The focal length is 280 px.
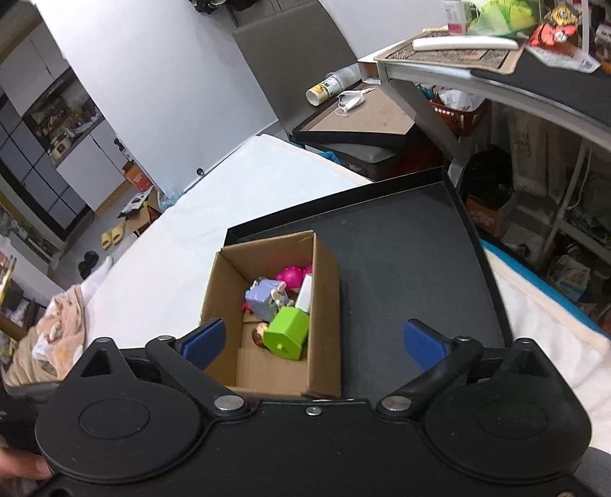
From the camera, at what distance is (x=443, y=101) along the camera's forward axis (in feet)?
1.762

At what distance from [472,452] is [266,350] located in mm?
347

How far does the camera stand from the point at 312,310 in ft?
0.932

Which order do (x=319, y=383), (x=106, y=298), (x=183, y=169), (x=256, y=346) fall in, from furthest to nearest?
(x=183, y=169) > (x=106, y=298) > (x=256, y=346) > (x=319, y=383)

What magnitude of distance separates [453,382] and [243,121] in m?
1.779

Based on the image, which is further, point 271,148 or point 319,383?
point 271,148

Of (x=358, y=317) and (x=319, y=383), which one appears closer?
(x=319, y=383)

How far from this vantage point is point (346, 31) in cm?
78.0

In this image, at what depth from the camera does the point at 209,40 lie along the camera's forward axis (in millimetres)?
1163

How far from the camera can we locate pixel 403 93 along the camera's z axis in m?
0.382

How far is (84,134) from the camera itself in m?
1.754

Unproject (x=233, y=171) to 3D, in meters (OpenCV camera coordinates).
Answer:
(-0.208, -0.210, 0.697)

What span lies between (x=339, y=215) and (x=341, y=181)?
0.093 meters

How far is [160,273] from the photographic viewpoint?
1.859ft

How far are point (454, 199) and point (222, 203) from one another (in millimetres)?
485

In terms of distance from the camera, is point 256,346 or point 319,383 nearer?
point 319,383

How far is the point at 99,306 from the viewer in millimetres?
603

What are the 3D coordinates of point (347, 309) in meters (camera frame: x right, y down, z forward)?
(0.044, 0.075, 0.369)

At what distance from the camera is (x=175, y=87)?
1214 mm

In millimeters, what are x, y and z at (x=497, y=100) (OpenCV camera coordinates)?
(204, -169, 234)

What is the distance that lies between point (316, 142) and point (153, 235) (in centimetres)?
49.3

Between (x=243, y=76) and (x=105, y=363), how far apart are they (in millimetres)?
1741

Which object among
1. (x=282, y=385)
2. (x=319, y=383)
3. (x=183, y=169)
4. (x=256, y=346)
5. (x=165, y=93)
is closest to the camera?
(x=319, y=383)
